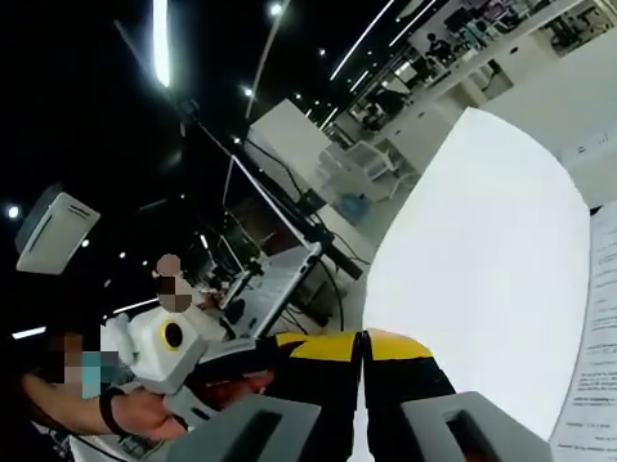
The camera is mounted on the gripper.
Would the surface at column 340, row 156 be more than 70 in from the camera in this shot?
Yes.

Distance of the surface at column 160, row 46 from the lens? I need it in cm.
141.6 cm.

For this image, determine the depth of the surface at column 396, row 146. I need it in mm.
2724 mm.

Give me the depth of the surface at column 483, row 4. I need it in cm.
254.1 cm.

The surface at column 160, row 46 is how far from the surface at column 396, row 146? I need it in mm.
2478 mm.

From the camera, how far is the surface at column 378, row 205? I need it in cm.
368.1 cm.

